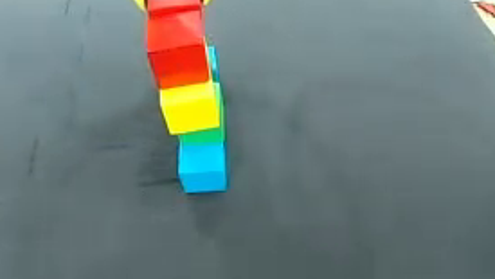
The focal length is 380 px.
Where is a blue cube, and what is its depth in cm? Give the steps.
Location: (200, 159)
Edge pixels: (202, 143), (202, 191)
Apparent span = 191 - 143 = 48 px
Actual span ≈ 3.4 cm
Depth = focal length × actual span / apparent span = 380 × 3.4 / 48 = 26.9 cm
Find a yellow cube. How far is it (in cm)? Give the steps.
Location: (188, 105)
Edge pixels: (162, 113), (218, 104)
Apparent span = √((218 - 162)² + (113 - 104)²) = 57 px
Actual span ≈ 3.3 cm
Depth = focal length × actual span / apparent span = 380 × 3.3 / 57 = 22.0 cm
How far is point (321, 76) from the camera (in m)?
0.319
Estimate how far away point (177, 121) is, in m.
0.218
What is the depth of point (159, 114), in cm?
31.7
